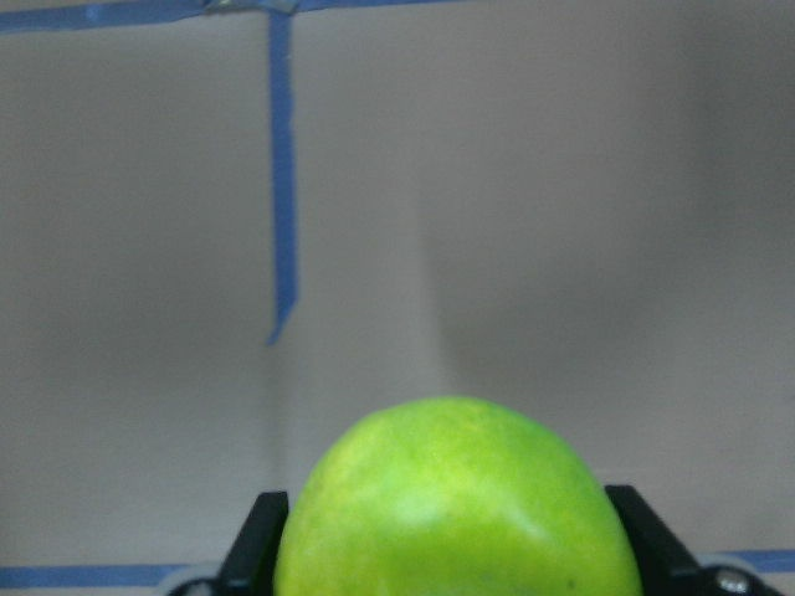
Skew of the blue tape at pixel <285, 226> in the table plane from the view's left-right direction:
89 degrees
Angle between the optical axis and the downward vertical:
4 degrees
